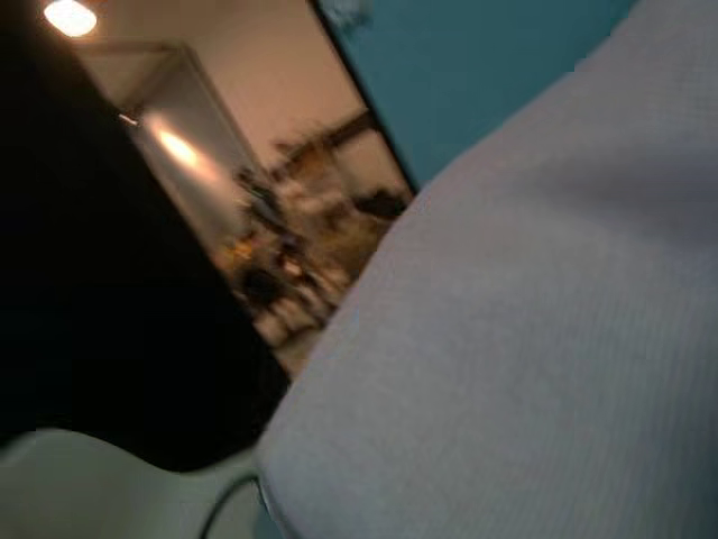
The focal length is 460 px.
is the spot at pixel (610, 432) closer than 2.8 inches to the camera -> no
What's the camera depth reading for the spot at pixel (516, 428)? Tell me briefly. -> 4.0 inches, roughly.
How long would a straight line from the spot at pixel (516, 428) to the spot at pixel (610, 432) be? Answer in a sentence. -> That's roughly 0.7 inches.
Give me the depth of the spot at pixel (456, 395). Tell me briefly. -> Depth: 4.2 inches.
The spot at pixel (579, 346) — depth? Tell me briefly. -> Maybe 4.0 inches.
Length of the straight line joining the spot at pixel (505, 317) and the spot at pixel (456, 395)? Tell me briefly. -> roughly 0.9 inches
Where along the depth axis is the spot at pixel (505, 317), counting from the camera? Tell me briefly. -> Roughly 4.3 inches.
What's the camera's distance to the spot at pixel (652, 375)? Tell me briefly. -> Roughly 3.8 inches from the viewpoint.
